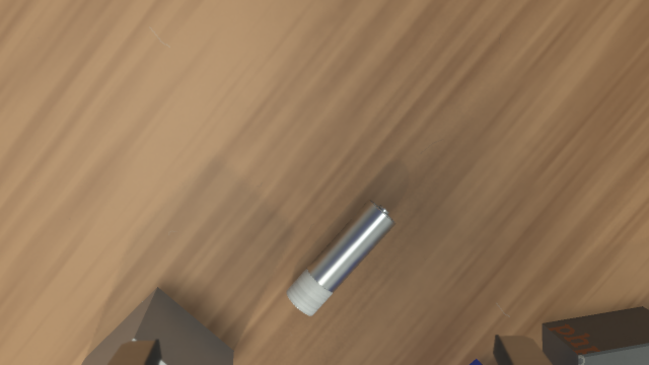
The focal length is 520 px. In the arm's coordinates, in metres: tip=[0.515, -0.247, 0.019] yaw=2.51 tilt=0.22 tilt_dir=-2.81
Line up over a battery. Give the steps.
Battery: at (340, 258)
Going straight down, the gripper lands at: (291, 209)
Offset right in the image ≈ 0.018 m
Offset up in the image ≈ -0.016 m
Image right, in the arm's axes = (cos(yaw), sin(yaw)) = (cos(2.51), sin(2.51)) = (-0.807, 0.590)
Image up, in the arm's axes = (-sin(yaw), cos(yaw)) = (-0.590, -0.807)
Move = offset right × image right + offset up × image up = 0.018 × (-0.807, 0.590) + (-0.016) × (-0.590, -0.807) = (-0.005, 0.024) m
Goal = tip + move = (0.515, -0.247) + (-0.005, 0.024) = (0.510, -0.223) m
Length of the move = √((-0.005)² + 0.024²) = 0.025 m
Lined up to begin with (within 0.02 m)? 0.025 ≥ 0.02, so no
